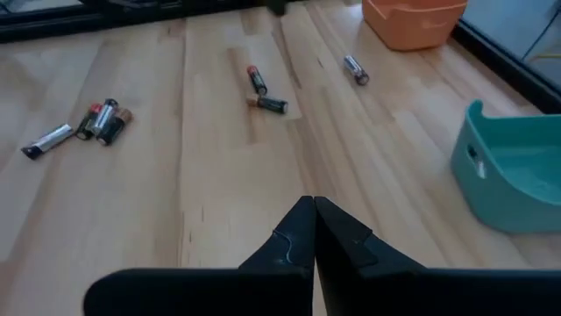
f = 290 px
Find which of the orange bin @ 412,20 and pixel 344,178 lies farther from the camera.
orange bin @ 412,20
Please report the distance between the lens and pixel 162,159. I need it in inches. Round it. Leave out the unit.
11
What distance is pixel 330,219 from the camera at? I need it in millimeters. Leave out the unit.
82
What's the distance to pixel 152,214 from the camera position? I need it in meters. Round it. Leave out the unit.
0.25
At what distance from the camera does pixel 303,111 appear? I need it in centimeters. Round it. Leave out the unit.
32
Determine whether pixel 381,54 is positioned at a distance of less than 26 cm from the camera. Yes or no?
No.
